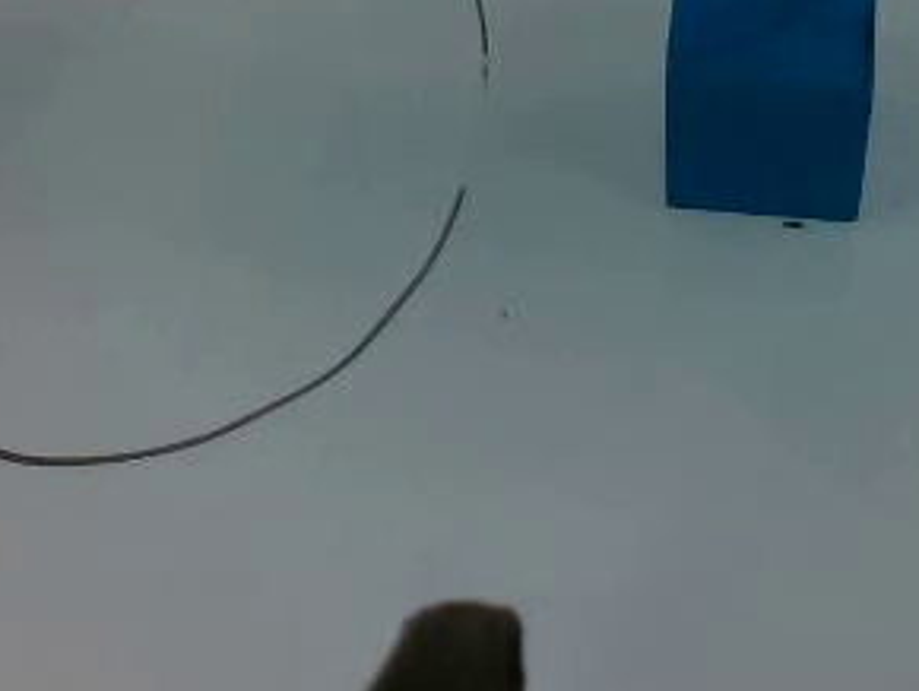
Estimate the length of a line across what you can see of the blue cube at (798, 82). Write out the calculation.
Real size ≈ 4.7 cm
Edge pixels: (667, 75), (873, 87)
Apparent size = √((873 − 667)² + (87 − 75)²) = 206 px
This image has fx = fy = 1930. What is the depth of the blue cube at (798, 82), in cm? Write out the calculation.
Distance from the camera = focal length × real size ÷ apparent size = 1930 × 4.7 ÷ 206 = 44.0 cm
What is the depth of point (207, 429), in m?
0.447
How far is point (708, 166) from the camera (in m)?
0.469
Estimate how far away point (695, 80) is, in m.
0.447
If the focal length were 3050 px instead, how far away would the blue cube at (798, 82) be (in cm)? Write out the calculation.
Distance from the camera = focal length × real size ÷ apparent size = 3050 × 4.7 ÷ 206 = 69.6 cm
